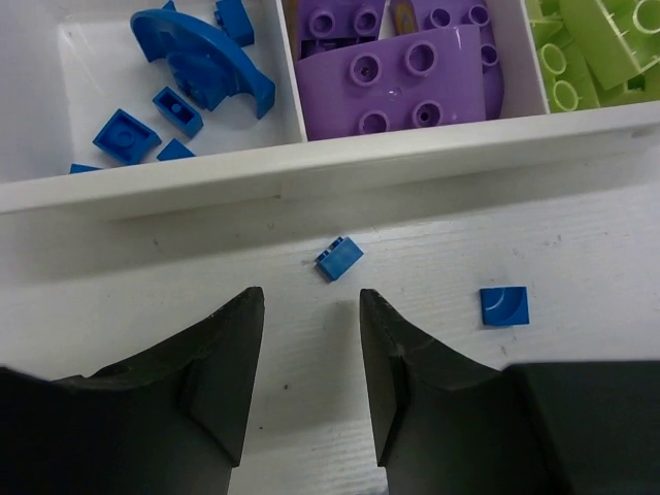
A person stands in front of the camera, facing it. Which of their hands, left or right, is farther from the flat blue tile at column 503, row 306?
right
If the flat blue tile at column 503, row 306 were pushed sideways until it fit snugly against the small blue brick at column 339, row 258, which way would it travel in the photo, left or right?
left
